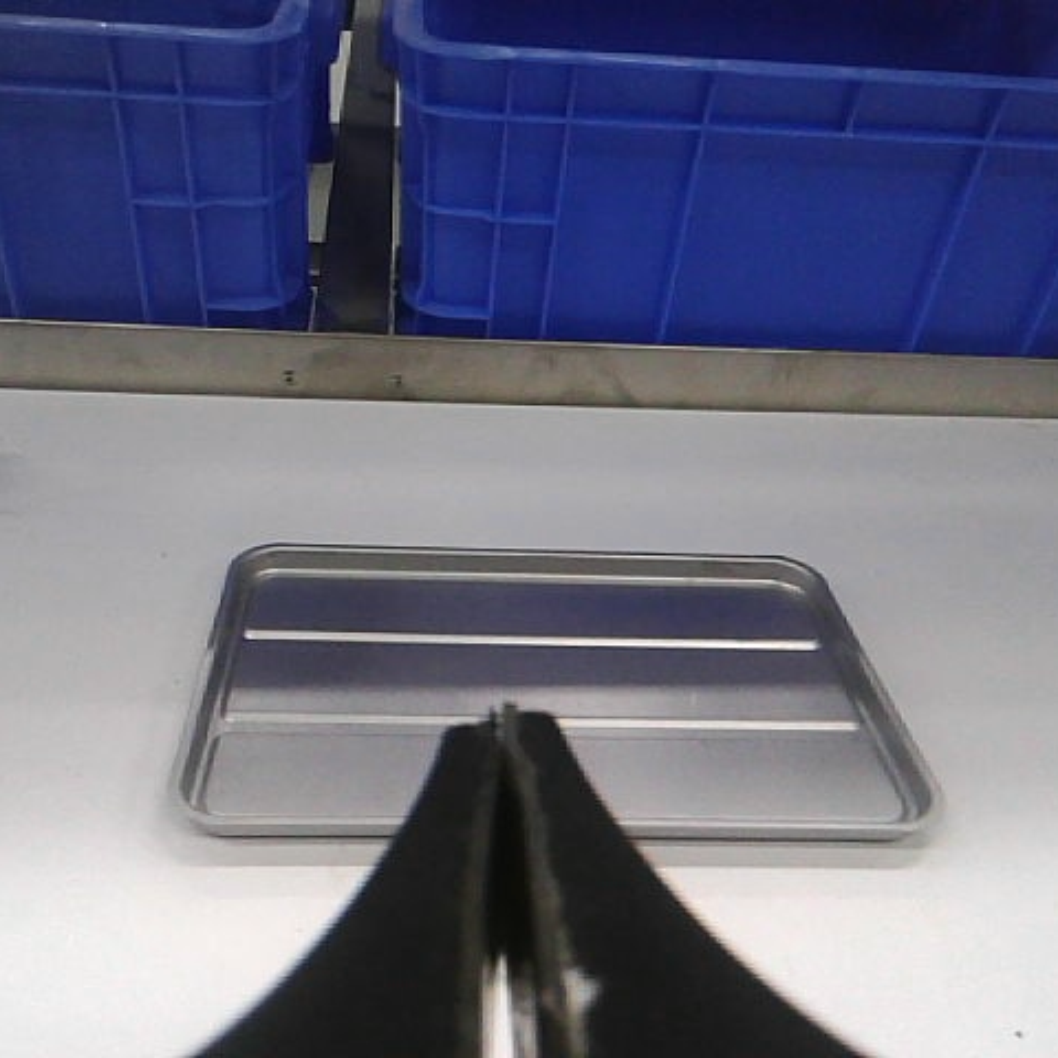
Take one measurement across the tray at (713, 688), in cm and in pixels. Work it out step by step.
True size ≈ 23.9 cm
Edges: (199, 690), (885, 694)
Size in pixels = √((885 - 199)² + (694 - 690)²) = 686 px
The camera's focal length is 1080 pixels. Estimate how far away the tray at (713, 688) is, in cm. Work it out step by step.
Depth = focal length × true size / size in pixels = 1080 × 23.9 / 686 = 37.6 cm
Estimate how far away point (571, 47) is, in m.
0.78
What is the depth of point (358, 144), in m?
0.77
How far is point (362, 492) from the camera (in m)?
0.50
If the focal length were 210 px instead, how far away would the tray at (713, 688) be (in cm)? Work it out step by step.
Depth = focal length × true size / size in pixels = 210 × 23.9 / 686 = 7.3 cm
